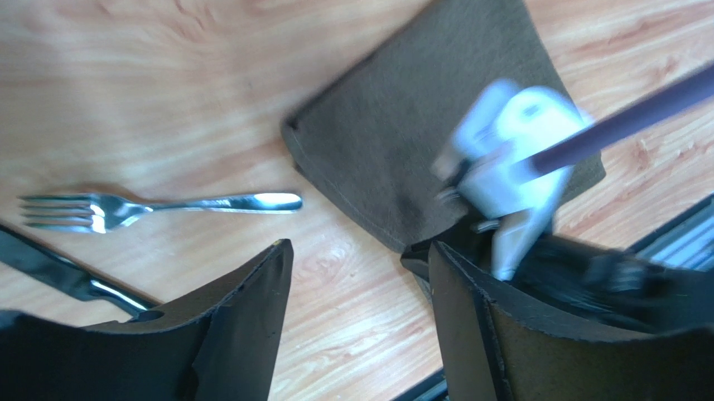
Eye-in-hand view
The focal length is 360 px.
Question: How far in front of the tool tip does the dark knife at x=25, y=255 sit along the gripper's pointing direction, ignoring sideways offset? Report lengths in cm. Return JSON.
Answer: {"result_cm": 3.0}

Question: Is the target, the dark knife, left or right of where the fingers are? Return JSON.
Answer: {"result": "left"}

